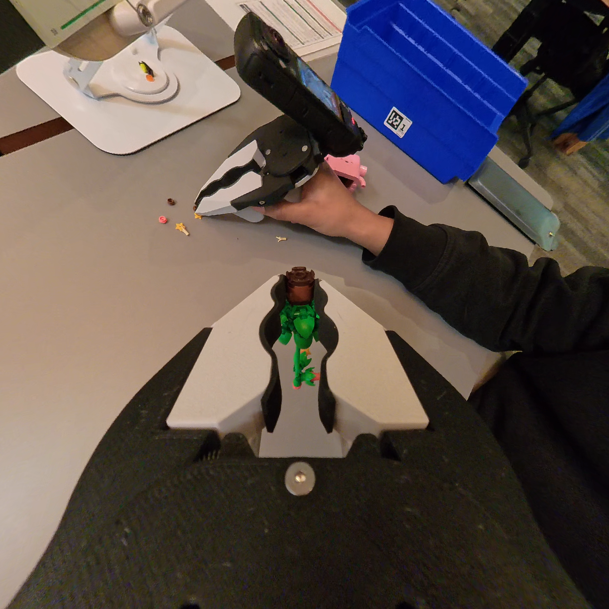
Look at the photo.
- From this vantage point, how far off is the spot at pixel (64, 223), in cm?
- 26.4 centimetres
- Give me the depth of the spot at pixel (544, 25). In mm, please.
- 1405 millimetres
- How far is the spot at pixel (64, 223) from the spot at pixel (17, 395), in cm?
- 16.8 centimetres
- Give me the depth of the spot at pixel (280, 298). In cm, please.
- 12.0 centimetres
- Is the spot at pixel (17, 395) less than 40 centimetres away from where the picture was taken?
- yes
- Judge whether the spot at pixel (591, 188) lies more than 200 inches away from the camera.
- no
